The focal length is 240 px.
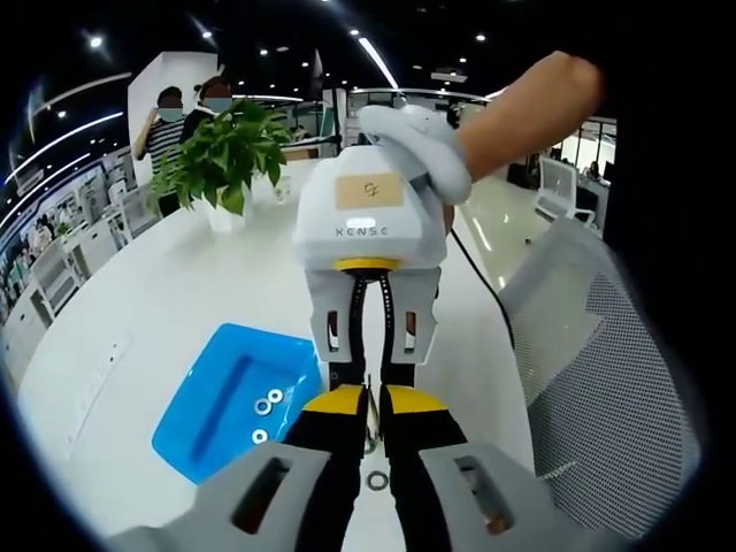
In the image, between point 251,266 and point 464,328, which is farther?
point 251,266

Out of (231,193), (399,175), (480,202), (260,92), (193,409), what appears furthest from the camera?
(260,92)

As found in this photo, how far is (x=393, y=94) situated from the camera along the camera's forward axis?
4729 millimetres

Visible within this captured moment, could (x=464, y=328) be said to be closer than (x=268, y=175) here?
Yes

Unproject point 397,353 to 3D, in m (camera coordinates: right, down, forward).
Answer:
(0.015, 0.048, 0.149)

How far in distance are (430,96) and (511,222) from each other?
427.1 cm

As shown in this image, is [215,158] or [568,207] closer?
[215,158]

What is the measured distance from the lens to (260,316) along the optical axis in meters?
0.32

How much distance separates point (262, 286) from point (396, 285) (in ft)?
0.98

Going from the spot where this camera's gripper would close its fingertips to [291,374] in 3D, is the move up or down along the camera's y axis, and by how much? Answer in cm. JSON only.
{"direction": "down", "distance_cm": 4.6}

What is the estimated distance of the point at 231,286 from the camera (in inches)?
14.68

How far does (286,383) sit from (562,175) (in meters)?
2.26

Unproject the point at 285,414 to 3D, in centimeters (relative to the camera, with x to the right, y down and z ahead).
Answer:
(-8.4, 13.2, 19.8)

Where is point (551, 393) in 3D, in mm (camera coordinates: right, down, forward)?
(207, 135, 203)

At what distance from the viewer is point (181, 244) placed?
52.9cm

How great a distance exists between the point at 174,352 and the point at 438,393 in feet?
1.15

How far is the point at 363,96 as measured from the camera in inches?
188.35

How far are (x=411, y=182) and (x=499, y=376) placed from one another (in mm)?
243

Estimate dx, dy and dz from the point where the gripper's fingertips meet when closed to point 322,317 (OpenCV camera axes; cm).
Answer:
(-3.6, -3.3, 3.8)

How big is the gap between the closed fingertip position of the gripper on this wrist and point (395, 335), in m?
0.04

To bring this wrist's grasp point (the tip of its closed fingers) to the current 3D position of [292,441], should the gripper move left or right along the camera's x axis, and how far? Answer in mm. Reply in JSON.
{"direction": "left", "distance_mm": 28}

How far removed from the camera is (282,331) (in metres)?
0.30

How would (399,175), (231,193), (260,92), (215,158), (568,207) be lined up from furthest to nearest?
(260,92) → (568,207) → (231,193) → (215,158) → (399,175)

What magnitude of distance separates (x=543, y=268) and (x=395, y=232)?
304mm

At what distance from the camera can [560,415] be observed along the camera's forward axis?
0.570ft

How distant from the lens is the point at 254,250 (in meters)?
0.48

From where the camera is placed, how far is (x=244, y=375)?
0.23 metres
